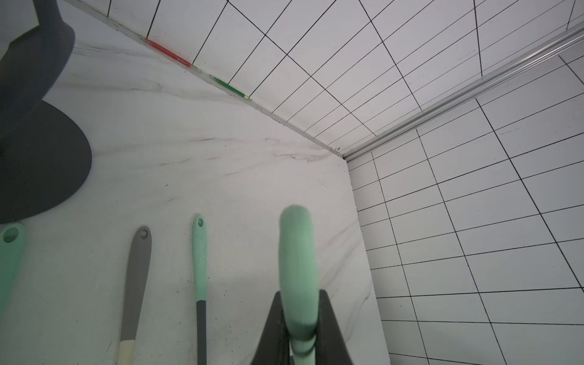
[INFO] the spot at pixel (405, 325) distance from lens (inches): 23
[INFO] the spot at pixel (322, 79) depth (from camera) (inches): 19
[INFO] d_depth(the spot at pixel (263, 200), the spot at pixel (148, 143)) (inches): 5
